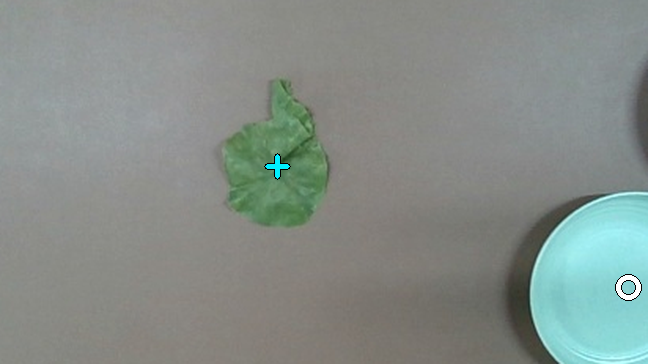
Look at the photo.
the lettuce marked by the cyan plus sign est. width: 10.6cm
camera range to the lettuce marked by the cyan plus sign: 61.0cm
